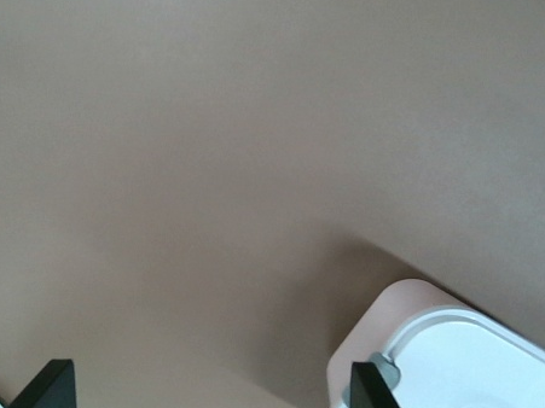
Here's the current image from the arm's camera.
(1) please estimate depth for the surface at (309, 270)
a) 17 centimetres
b) 39 centimetres
c) 26 centimetres
d) 60 centimetres
Solution: d
(2) For this image, determine the depth of the surface at (29, 111).
a) 33 centimetres
b) 54 centimetres
Solution: b
(3) What distance is the surface at (428, 222) from the camera at?
a) 13 centimetres
b) 28 centimetres
c) 59 centimetres
d) 6 centimetres
Solution: c
(4) Can you tell how far the surface at (41, 214) is from the camera?
a) 39 centimetres
b) 27 centimetres
c) 57 centimetres
Solution: c
